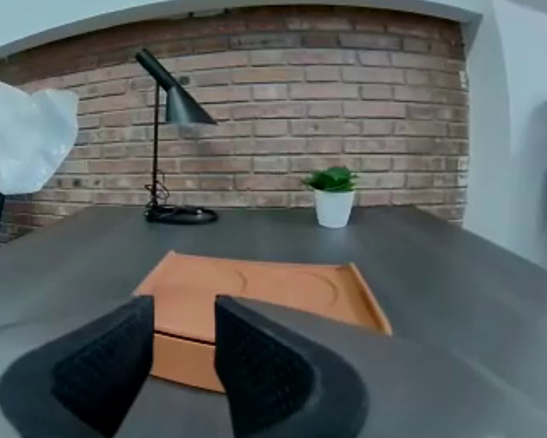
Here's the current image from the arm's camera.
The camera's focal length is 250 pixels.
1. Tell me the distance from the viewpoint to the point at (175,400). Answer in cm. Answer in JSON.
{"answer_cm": 22.1}
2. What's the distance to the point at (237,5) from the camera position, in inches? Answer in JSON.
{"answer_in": 25.4}
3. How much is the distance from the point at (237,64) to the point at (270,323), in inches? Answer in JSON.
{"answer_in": 33.7}
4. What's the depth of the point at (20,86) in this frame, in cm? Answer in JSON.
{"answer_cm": 61.6}
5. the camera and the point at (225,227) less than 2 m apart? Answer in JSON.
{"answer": true}
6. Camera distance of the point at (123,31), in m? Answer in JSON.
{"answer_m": 0.642}
